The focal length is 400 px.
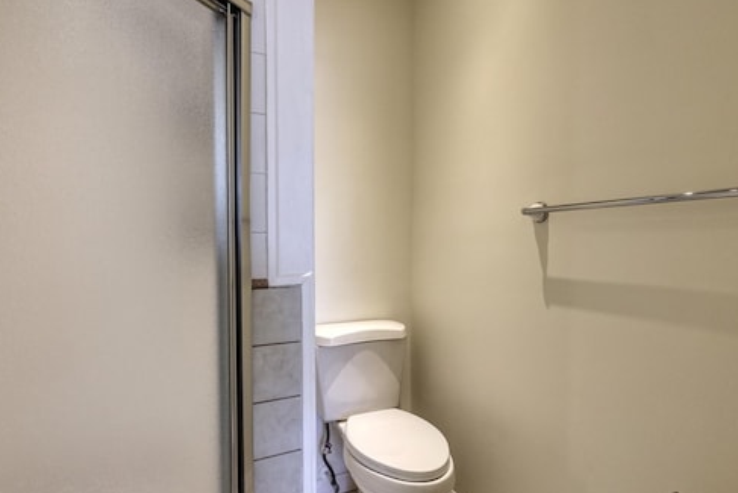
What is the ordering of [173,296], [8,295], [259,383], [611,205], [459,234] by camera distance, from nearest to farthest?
1. [8,295]
2. [173,296]
3. [259,383]
4. [611,205]
5. [459,234]

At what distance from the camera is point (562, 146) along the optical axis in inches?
49.4

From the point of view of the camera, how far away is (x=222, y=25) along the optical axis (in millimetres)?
835

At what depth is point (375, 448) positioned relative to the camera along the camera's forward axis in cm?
131

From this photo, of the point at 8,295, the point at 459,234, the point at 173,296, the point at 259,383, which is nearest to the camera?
the point at 8,295

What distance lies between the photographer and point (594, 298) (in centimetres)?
114

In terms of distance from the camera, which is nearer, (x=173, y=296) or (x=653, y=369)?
(x=173, y=296)

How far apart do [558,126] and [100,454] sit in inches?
55.3

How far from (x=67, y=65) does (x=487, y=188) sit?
1288 mm

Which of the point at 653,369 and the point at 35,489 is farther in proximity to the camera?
the point at 653,369

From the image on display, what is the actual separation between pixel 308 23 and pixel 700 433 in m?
1.33

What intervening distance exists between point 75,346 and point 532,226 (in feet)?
4.12

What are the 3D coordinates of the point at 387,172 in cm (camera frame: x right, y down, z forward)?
(9, -35, 193)

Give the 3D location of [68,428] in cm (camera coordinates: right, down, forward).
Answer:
(-46, 28, 61)

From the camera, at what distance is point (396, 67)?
1952mm

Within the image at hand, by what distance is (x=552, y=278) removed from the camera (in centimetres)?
126

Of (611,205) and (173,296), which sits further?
(611,205)

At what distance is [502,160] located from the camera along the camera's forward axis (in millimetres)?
1470

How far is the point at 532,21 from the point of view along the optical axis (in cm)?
137

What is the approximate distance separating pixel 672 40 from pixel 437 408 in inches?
60.7

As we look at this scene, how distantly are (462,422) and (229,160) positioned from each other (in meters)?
1.39

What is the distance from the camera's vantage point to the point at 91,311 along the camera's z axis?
0.63m

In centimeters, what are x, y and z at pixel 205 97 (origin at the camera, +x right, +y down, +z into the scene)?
(-32, -29, 81)
